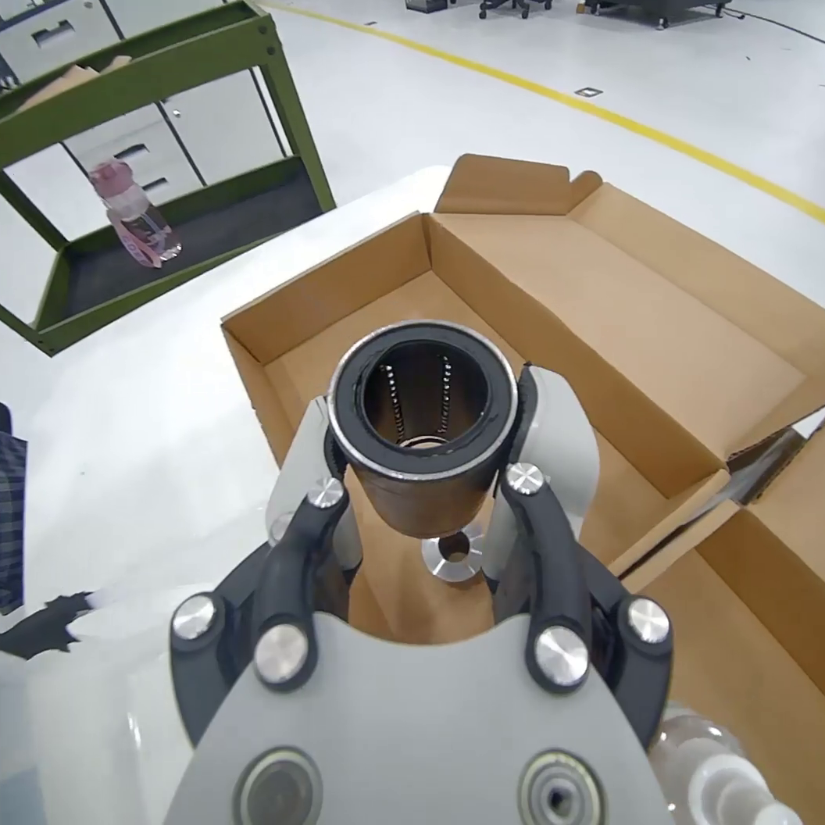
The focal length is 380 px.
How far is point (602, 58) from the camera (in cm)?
223.8
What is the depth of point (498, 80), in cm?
221.1
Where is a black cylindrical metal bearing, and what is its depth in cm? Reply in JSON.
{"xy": [418, 475], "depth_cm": 9.5}
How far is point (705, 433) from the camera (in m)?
0.20
